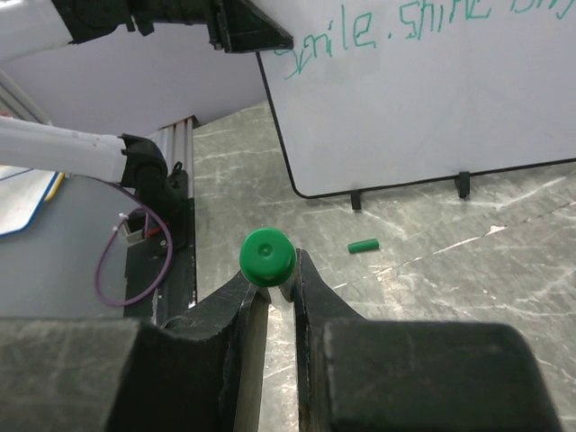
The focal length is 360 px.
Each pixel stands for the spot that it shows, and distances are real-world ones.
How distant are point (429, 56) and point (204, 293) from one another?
0.439 m

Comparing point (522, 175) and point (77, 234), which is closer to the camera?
point (522, 175)

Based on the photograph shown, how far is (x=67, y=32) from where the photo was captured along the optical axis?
1.333 ft

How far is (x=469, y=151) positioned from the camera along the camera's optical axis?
0.483 metres

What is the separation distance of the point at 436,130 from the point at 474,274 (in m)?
0.193

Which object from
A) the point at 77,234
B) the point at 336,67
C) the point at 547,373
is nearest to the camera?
the point at 547,373

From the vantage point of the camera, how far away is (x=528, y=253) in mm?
419

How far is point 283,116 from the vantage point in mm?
505

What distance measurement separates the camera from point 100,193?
0.757 m

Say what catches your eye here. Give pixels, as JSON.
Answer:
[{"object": "green-ended marker", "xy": [266, 257]}]

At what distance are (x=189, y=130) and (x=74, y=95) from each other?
250mm

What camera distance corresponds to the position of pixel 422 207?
0.504m

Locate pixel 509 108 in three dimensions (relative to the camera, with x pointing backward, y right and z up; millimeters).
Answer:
(-448, 275, 135)

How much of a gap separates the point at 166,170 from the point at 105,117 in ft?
1.174

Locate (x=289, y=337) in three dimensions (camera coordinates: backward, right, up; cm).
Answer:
(-44.1, -0.7, -15.3)

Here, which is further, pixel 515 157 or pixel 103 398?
pixel 515 157

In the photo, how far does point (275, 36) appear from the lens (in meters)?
0.441

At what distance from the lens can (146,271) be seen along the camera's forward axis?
0.573 m
